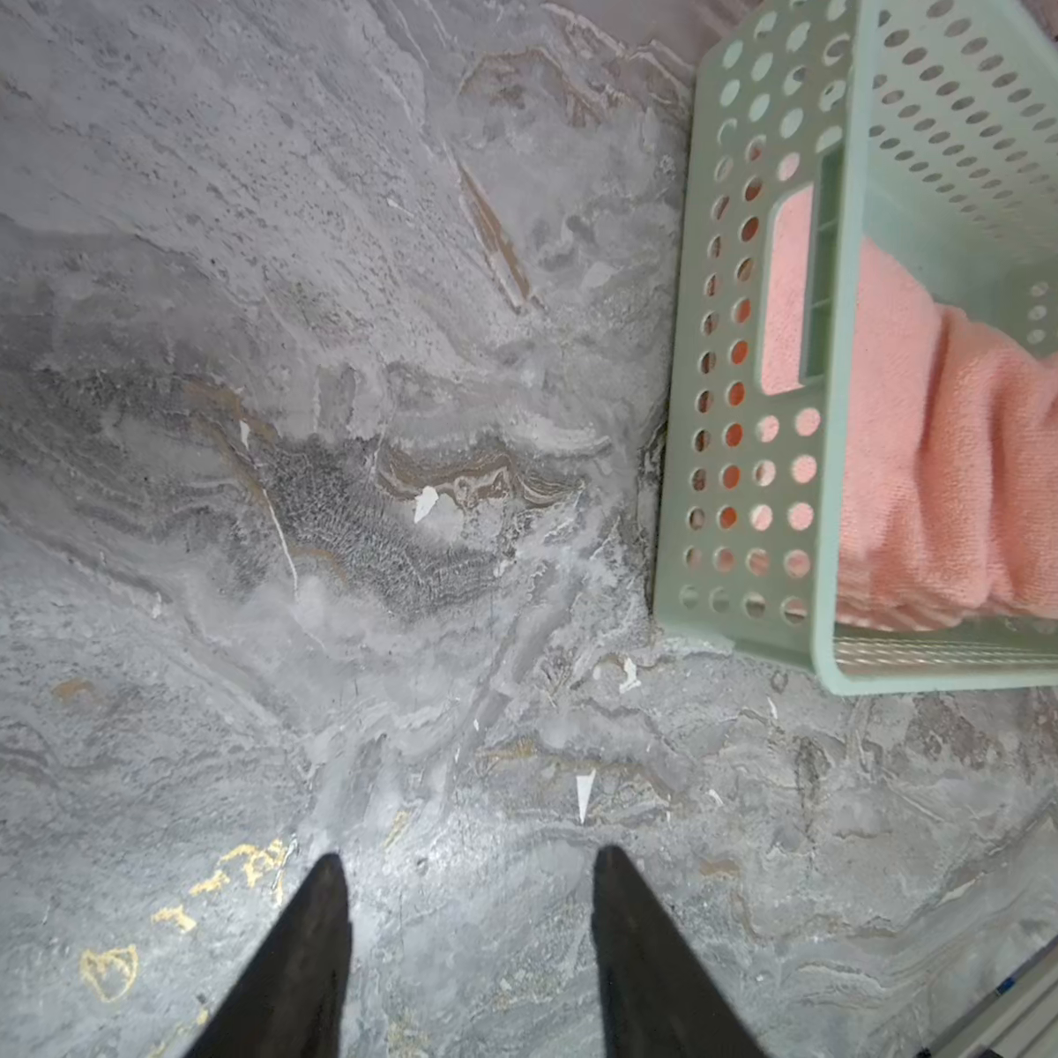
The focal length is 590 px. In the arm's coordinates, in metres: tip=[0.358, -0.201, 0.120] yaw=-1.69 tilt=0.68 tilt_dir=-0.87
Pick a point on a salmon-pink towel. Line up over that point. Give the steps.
Salmon-pink towel: at (983, 519)
Where the gripper would land: (298, 720)
Offset right in the picture ~ 0.336 m
Offset up in the picture ~ 0.063 m
Picture right, in the arm's axes = (cos(yaw), sin(yaw)) = (cos(-1.69), sin(-1.69)) = (-0.119, -0.993)
Picture up, in the arm's axes = (-sin(yaw), cos(yaw)) = (0.993, -0.119)
Move = offset right * picture right + offset up * picture up = 0.336 * (-0.119, -0.993) + 0.063 * (0.993, -0.119) = (0.023, -0.341) m
New position = tip + move = (0.358, -0.201) + (0.023, -0.341) = (0.381, -0.542) m
Distance to move = sqrt(0.023**2 + (-0.341)**2) = 0.342 m
Already lined up (within 0.02 m)? 0.342 >= 0.02, so no
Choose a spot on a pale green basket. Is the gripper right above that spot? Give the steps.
Pale green basket: at (977, 163)
Where the gripper would land: (298, 720)
Offset right in the picture ~ 0.339 m
Offset up in the picture ~ 0.238 m
Picture right, in the arm's axes = (cos(yaw), sin(yaw)) = (cos(-1.69), sin(-1.69)) = (-0.119, -0.993)
Picture up, in the arm's axes = (-sin(yaw), cos(yaw)) = (0.993, -0.119)
Move = offset right * picture right + offset up * picture up = 0.339 * (-0.119, -0.993) + 0.238 * (0.993, -0.119) = (0.196, -0.365) m
New position = tip + move = (0.358, -0.201) + (0.196, -0.365) = (0.554, -0.566) m
Distance to move = sqrt(0.196**2 + (-0.365)**2) = 0.414 m
Lined up (within 0.02 m)? 0.414 >= 0.02, so no
